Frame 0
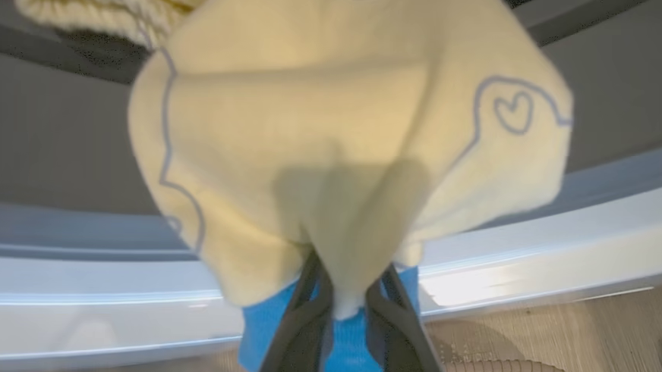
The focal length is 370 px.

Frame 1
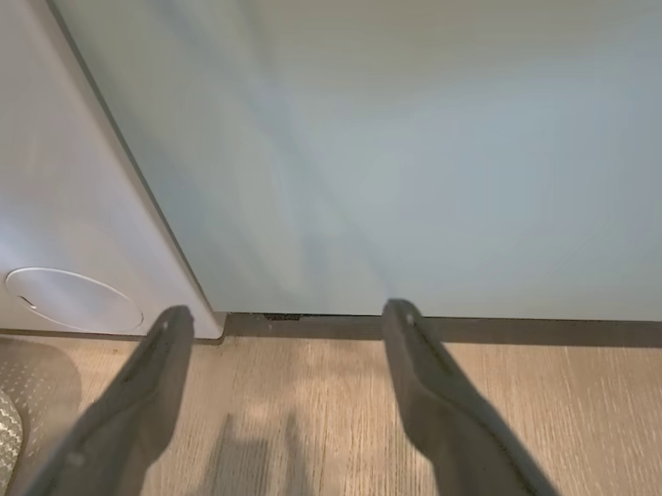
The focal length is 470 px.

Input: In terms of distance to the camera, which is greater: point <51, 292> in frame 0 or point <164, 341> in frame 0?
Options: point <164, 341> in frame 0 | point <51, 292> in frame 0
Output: point <164, 341> in frame 0
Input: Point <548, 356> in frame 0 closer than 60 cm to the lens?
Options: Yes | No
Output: Yes
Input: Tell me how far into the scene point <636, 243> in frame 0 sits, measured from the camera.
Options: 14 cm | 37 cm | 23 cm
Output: 14 cm
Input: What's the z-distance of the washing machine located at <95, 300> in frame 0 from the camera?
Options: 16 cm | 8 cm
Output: 16 cm
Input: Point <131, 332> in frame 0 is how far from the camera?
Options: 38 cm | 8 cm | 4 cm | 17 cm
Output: 17 cm
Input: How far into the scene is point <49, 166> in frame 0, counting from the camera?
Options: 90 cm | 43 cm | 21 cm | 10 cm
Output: 10 cm
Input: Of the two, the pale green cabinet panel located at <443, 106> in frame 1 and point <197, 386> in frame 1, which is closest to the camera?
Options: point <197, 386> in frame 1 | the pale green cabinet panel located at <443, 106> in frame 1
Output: the pale green cabinet panel located at <443, 106> in frame 1
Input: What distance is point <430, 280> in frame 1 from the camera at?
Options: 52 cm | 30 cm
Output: 30 cm
